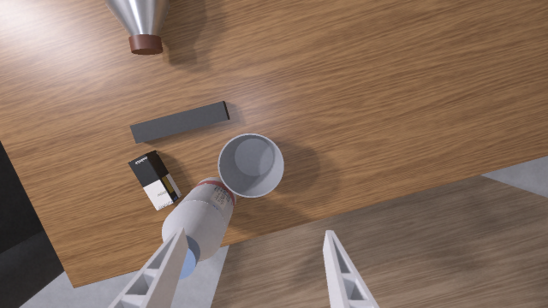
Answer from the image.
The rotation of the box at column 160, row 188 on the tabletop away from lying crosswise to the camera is 64 degrees.
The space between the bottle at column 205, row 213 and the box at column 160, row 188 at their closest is 0.013 metres.
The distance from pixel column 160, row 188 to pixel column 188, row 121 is 0.083 metres.
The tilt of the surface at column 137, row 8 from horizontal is 34 degrees.
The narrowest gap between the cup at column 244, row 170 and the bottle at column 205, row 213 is 0.012 metres.
